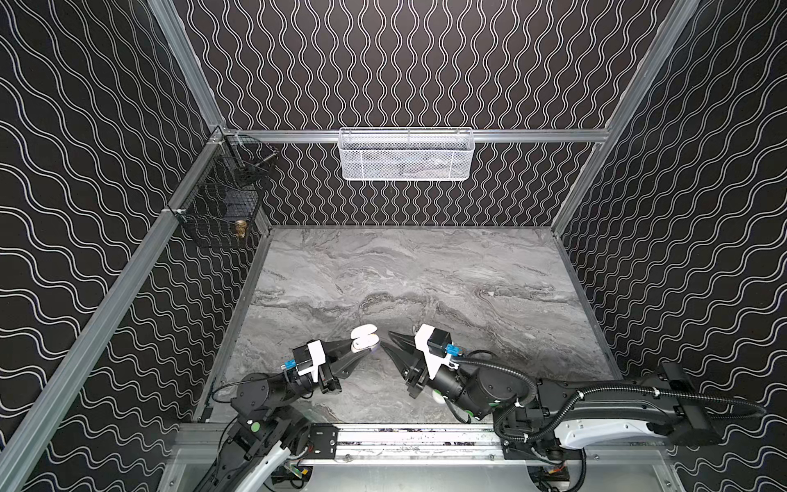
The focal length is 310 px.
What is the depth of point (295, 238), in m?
1.204
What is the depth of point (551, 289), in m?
1.048
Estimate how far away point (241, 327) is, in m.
0.971
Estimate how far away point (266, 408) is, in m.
0.520
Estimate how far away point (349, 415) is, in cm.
80.6
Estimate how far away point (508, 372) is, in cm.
37.1
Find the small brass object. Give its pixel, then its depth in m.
(240, 225), 0.825 m
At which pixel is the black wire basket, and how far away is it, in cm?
(229, 183), 101.8 cm
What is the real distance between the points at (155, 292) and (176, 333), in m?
0.127
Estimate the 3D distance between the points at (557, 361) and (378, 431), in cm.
54.7
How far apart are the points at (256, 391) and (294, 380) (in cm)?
7.7
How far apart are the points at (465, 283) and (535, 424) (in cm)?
62.4
